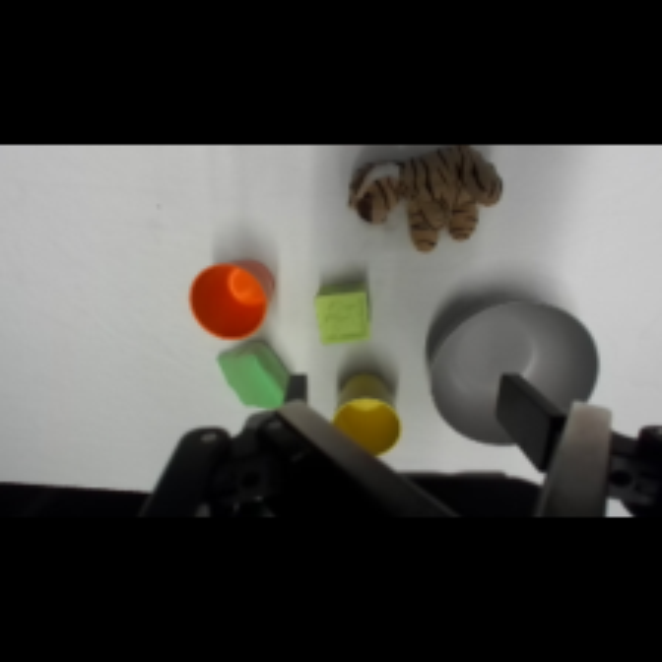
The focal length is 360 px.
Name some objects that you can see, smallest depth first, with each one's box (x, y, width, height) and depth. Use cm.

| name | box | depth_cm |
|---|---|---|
| tiger plush toy | [349, 145, 153, 106] | 35.2 |
| green block | [316, 284, 53, 62] | 39.5 |
| green block | [219, 343, 71, 65] | 43.0 |
| orange cup | [189, 260, 86, 80] | 43.4 |
| gray bowl | [429, 301, 171, 145] | 43.9 |
| yellow cup | [334, 375, 68, 80] | 48.5 |

